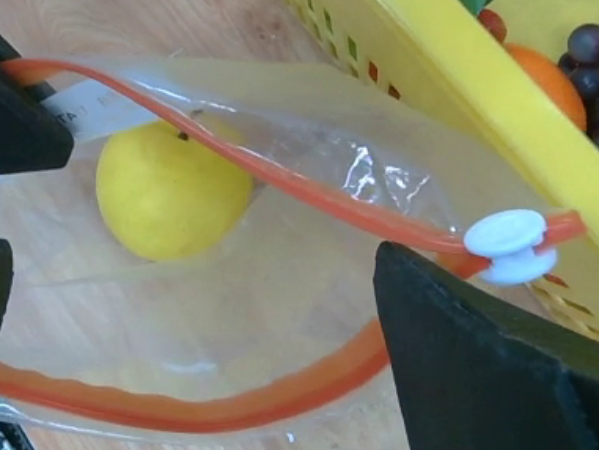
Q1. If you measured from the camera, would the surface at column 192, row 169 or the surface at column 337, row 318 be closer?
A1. the surface at column 192, row 169

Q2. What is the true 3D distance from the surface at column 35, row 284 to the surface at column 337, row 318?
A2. 0.191 m

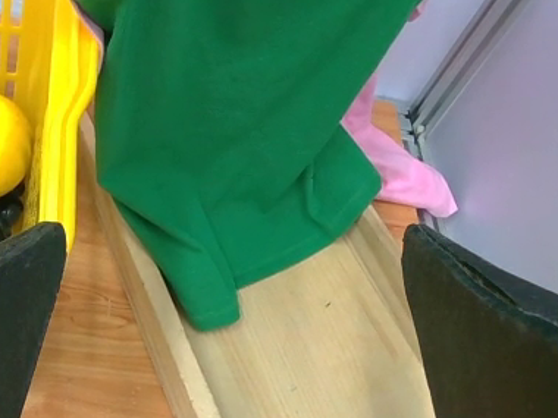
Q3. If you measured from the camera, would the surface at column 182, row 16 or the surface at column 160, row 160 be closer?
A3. the surface at column 182, row 16

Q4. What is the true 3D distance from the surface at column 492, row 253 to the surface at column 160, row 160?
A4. 0.376 m

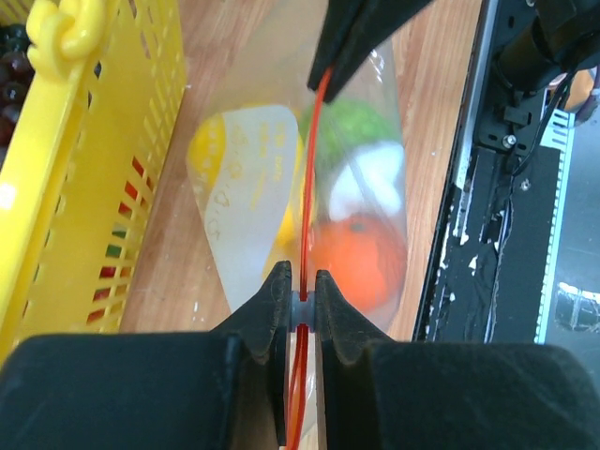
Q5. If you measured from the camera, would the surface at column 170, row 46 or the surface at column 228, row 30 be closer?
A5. the surface at column 170, row 46

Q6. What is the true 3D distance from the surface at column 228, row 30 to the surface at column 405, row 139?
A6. 0.220 m

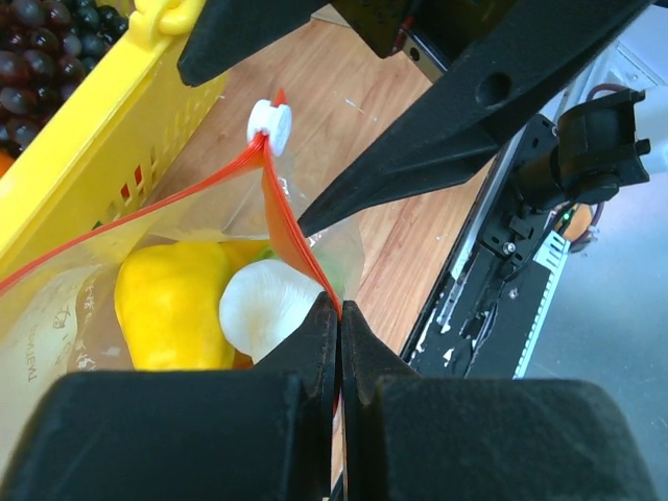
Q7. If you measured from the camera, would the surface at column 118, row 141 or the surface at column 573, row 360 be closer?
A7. the surface at column 118, row 141

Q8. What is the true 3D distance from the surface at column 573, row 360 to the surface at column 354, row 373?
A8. 0.487 m

